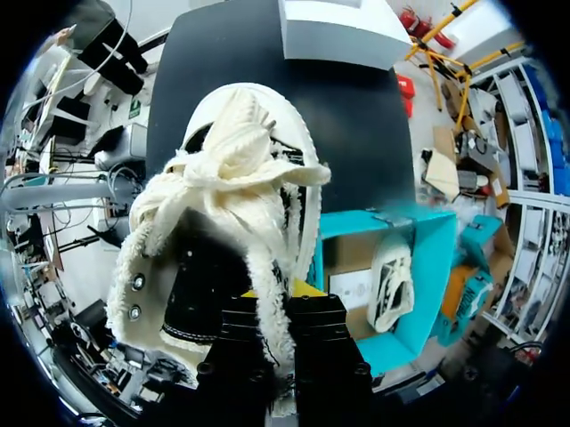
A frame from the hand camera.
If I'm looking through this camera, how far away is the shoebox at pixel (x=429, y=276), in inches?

12.6 in

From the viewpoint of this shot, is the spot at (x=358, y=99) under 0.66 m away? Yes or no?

yes

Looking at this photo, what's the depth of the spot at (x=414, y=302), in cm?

35.9 cm

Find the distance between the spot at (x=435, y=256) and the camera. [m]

0.309 m

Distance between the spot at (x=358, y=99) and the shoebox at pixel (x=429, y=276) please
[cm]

45.1 cm

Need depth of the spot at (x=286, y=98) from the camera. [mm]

369 mm

